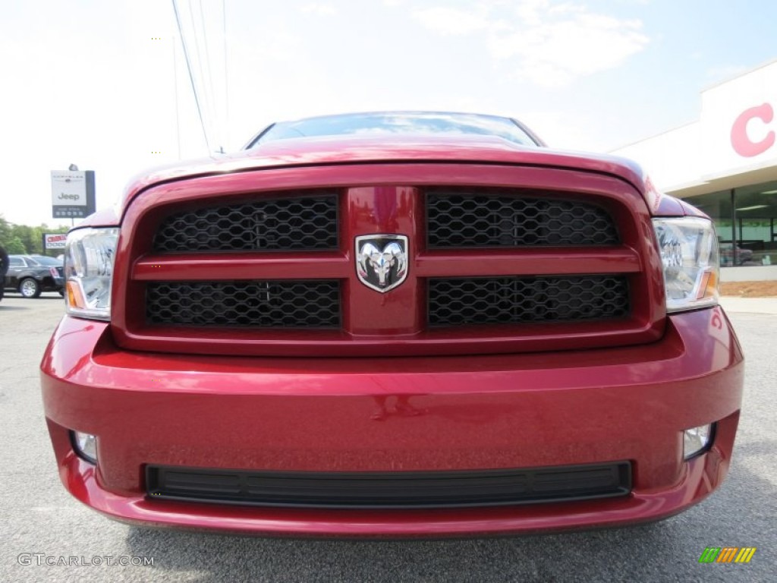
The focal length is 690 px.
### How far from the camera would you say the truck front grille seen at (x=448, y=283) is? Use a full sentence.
The depth of the truck front grille seen at (x=448, y=283) is 2.02 metres.

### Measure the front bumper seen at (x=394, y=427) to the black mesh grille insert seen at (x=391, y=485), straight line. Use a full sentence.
The 3D distance between the front bumper seen at (x=394, y=427) and the black mesh grille insert seen at (x=391, y=485) comes to 0.17 metres.

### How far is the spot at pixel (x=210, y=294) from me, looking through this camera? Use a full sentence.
The estimated depth of the spot at pixel (x=210, y=294) from the camera is 2.04 metres.

